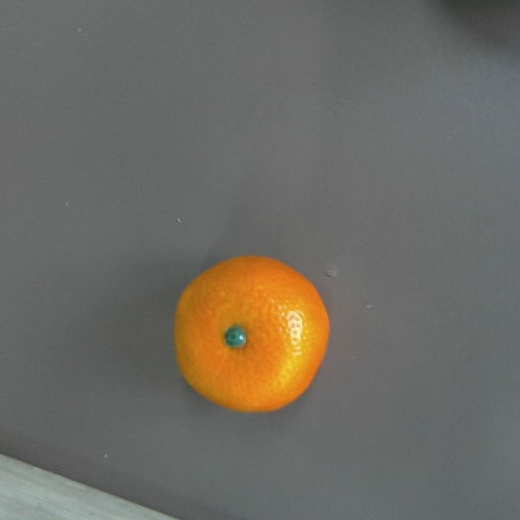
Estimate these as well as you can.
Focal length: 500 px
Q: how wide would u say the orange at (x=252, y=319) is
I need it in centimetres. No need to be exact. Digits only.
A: 7
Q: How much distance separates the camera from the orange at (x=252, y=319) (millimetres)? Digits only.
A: 213
